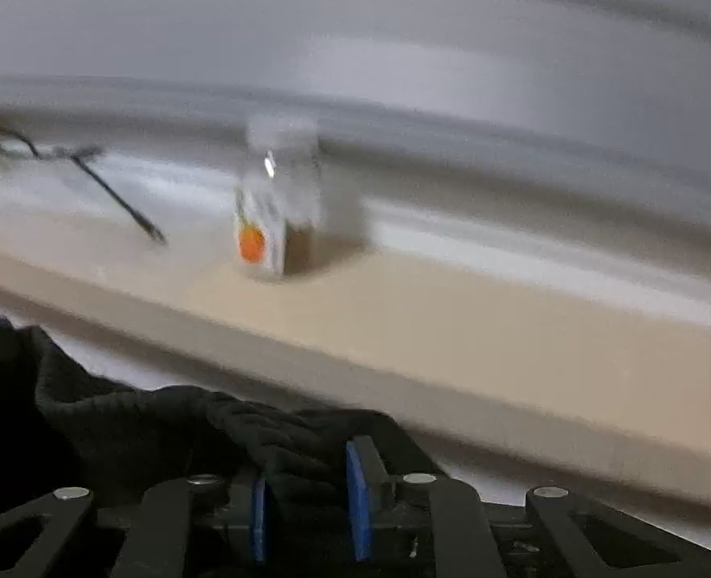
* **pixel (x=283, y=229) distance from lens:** 33.2 cm
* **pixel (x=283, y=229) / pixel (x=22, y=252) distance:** 17.1 cm
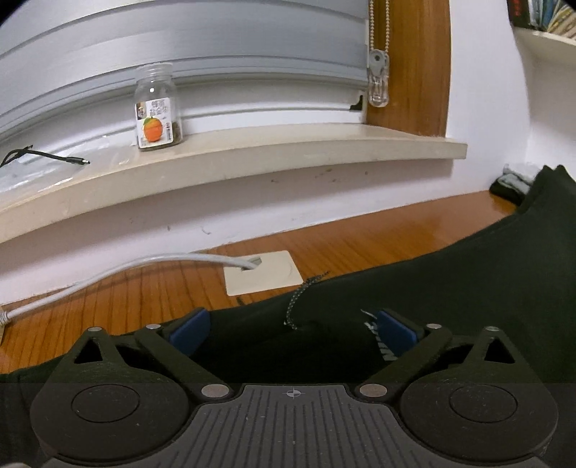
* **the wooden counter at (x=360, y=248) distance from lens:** 29.6 cm
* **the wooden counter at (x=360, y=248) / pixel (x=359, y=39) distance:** 31.6 cm
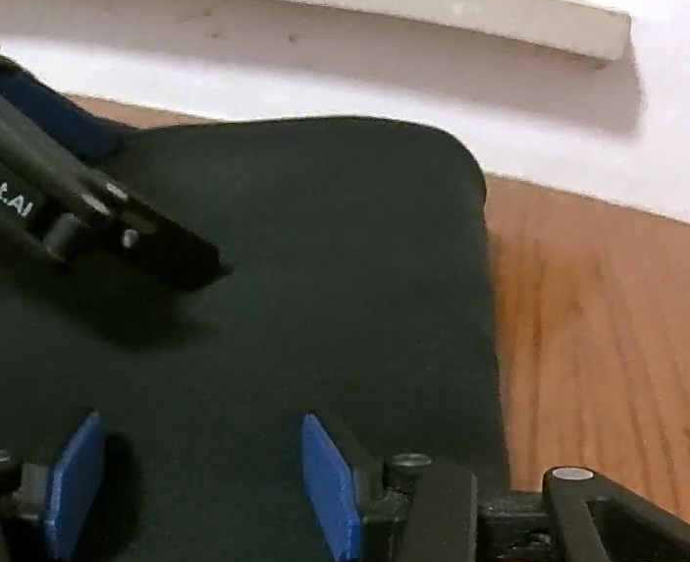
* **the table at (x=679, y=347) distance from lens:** 27.1 cm
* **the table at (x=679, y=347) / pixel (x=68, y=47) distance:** 43.6 cm
